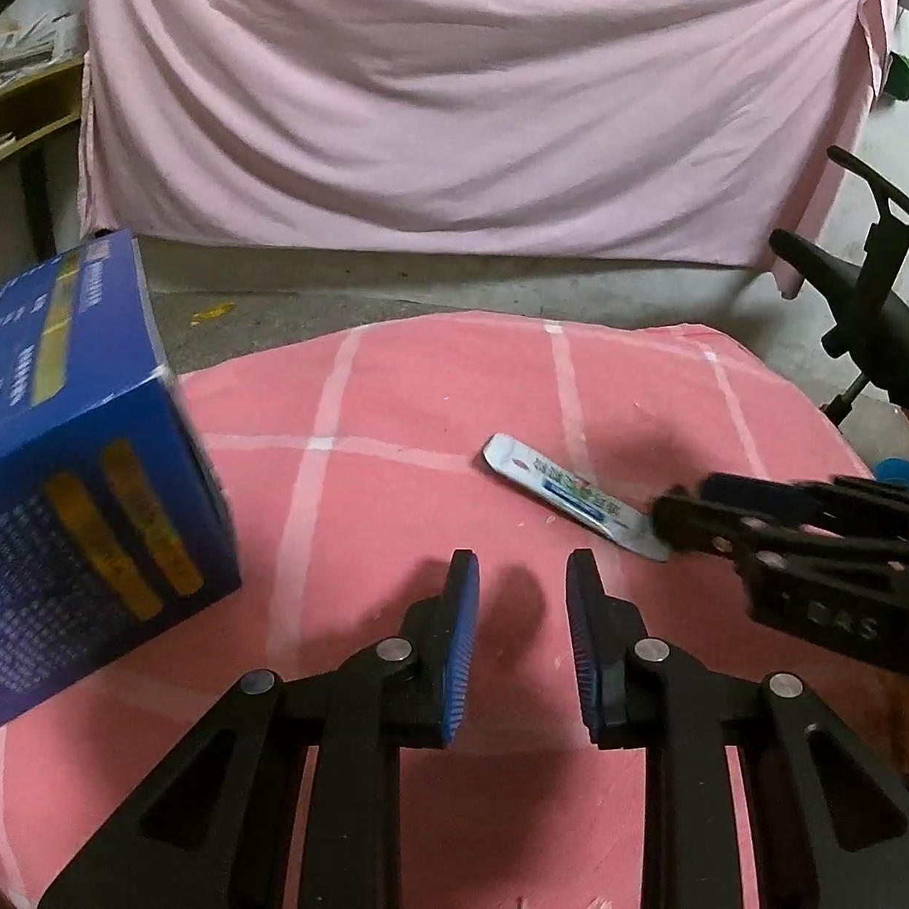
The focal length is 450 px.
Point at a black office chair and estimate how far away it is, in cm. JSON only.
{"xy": [877, 279], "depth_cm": 48.7}
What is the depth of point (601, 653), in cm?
7.7
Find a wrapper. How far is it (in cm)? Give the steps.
Location: (560, 493)
Endpoints: (485, 444), (669, 552)
Apparent size = sqrt((669 - 485)^2 + (552 - 444)^2) = 213 px
Real size ≈ 8.3 cm
Distance from the camera = focal length * real size / apparent size = 450 * 8.3 / 213 = 17.5 cm
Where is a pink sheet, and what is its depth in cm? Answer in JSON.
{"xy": [456, 98], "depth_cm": 65.5}
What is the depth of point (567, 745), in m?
0.103
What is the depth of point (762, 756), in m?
0.053
